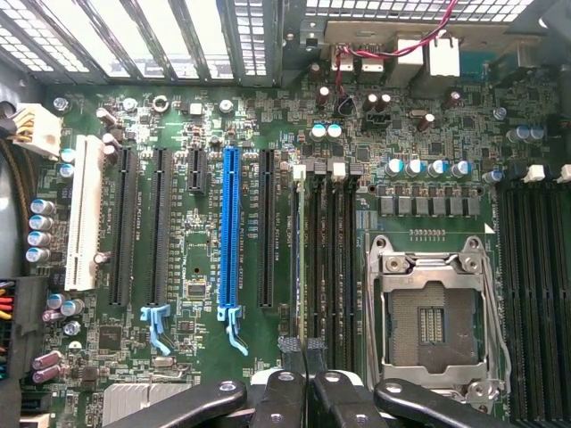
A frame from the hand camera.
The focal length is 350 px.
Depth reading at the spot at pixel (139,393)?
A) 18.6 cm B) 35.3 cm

A) 18.6 cm

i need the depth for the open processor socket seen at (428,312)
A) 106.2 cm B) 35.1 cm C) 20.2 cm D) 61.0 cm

C) 20.2 cm

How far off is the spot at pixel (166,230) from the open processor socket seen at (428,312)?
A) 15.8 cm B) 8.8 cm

A) 15.8 cm

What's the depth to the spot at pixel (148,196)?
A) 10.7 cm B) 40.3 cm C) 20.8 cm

C) 20.8 cm

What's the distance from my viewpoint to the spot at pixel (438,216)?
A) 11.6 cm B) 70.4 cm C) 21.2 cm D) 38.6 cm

C) 21.2 cm

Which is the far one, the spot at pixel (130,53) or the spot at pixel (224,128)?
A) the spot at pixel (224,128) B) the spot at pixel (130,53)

A) the spot at pixel (224,128)

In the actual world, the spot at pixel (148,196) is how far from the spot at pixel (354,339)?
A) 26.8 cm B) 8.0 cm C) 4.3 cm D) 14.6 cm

D) 14.6 cm

